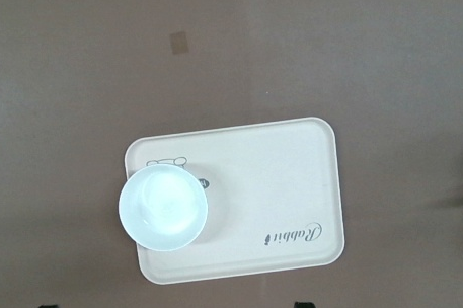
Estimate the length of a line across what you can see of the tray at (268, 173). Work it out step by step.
Physical size ≈ 22.0 cm
Edges: (227, 128), (244, 274)
Apparent size = sqrt((244 - 227)^2 + (274 - 128)^2) = 147 px
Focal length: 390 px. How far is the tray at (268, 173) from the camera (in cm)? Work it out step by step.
Distance = focal length * physical size / apparent size = 390 * 22.0 / 147 = 58.4 cm
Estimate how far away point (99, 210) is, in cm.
58.5
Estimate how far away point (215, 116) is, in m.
0.571
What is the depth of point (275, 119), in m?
0.571
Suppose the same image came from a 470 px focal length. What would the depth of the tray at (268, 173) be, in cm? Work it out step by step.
Distance = focal length * physical size / apparent size = 470 * 22.0 / 147 = 70.3 cm
